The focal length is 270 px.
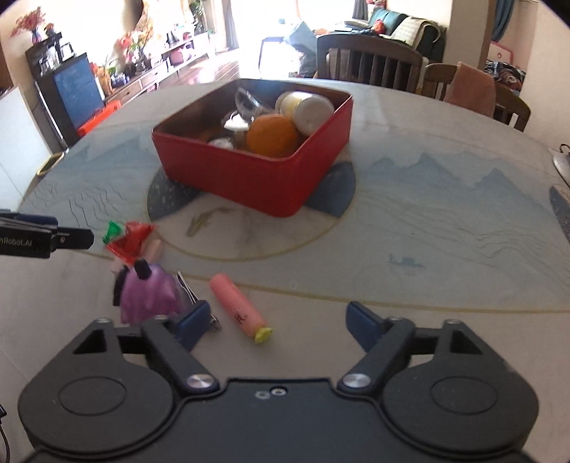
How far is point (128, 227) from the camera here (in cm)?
21.3

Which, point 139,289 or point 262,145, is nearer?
point 139,289

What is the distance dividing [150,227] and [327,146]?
0.630ft

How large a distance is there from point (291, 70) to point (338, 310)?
9.016ft

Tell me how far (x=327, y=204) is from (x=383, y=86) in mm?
1022

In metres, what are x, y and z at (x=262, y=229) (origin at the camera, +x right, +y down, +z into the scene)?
(-0.018, -0.013, 0.238)

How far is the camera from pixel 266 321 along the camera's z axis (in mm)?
187

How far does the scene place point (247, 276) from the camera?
0.210 m

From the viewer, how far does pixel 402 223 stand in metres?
0.236

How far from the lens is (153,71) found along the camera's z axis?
7.440 feet

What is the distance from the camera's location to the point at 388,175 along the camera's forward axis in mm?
278

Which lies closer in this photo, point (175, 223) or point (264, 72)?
point (175, 223)

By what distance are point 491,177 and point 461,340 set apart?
1.112 feet

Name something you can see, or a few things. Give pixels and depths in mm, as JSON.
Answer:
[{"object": "purple toy", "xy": [146, 294], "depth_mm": 151}, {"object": "red tin box", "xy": [257, 185], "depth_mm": 226}, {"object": "pink tube", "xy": [239, 308], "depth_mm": 178}]

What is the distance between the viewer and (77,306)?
194 millimetres

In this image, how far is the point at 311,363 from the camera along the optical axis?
0.548ft

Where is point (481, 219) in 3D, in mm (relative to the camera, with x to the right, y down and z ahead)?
(224, -27, 235)
